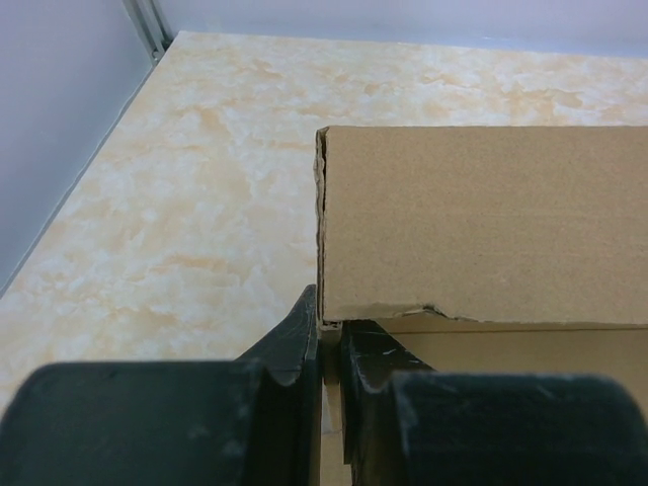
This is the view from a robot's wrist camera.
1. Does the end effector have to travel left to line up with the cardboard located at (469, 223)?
no
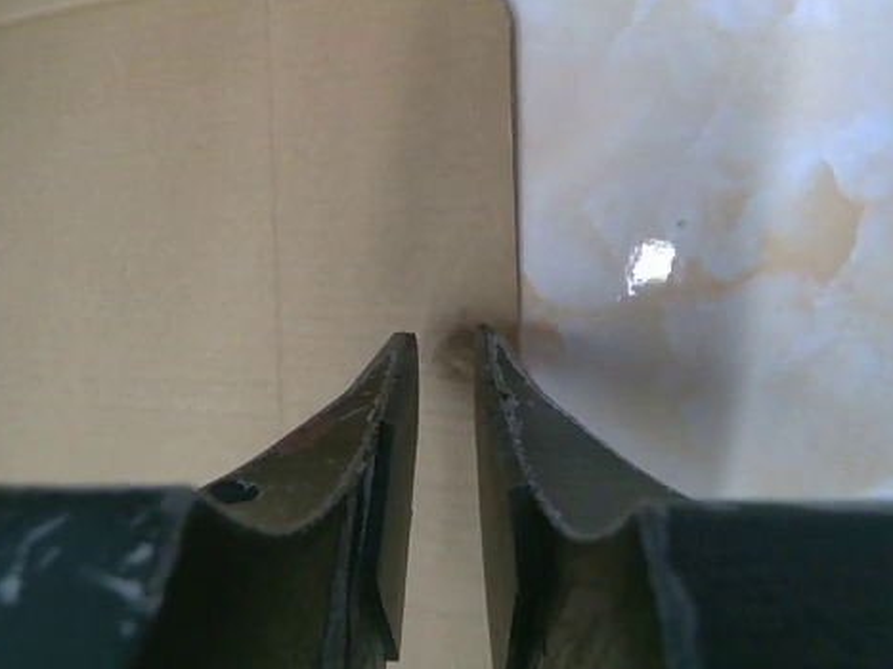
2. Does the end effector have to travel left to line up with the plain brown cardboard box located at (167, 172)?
yes
